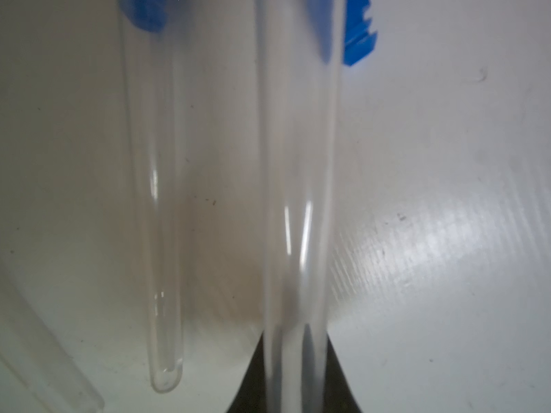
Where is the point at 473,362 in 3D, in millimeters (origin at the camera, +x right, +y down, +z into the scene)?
(91, 67, 97)

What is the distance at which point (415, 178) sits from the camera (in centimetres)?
8.2

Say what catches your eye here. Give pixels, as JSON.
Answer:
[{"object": "test tube", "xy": [298, 213]}]

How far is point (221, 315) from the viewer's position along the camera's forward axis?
0.364 feet

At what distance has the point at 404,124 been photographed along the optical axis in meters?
0.078

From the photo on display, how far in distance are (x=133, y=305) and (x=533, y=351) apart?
0.183 m

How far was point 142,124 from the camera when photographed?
94 millimetres

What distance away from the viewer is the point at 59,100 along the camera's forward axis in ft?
0.314

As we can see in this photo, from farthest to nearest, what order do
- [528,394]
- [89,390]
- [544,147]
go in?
[89,390] → [528,394] → [544,147]

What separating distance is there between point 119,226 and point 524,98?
16.1 centimetres

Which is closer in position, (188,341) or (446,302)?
(446,302)

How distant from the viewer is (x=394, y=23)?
0.072 m

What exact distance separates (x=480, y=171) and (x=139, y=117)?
12.9cm

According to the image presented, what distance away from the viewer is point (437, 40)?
0.232 ft

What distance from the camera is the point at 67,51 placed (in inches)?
3.58

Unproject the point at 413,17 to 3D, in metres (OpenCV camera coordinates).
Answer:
(0.045, -0.057, 0.070)

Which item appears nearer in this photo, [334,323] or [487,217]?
[487,217]

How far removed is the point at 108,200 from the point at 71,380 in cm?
10.1
